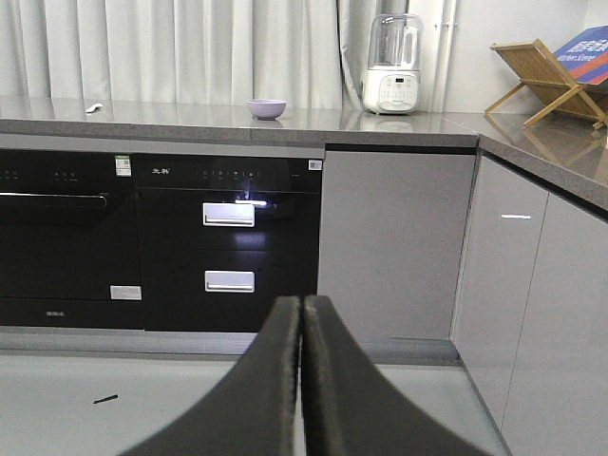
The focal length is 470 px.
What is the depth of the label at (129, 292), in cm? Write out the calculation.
Actual span ≈ 10.1 cm
Endpoints: (110, 292), (141, 292)
Span in the image = 141 - 110 = 31 px
Distance from the camera = focal length × actual span / span in the image = 470 × 10.1 / 31 = 153.1 cm
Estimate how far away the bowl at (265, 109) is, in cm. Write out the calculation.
Actual span ≈ 11.3 cm
Endpoints: (250, 109), (284, 109)
Span in the image = 284 - 250 = 34 px
Distance from the camera = focal length × actual span / span in the image = 470 × 11.3 / 34 = 156.2 cm
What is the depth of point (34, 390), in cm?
150.8
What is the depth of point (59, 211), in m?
1.503
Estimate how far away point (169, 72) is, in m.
1.998
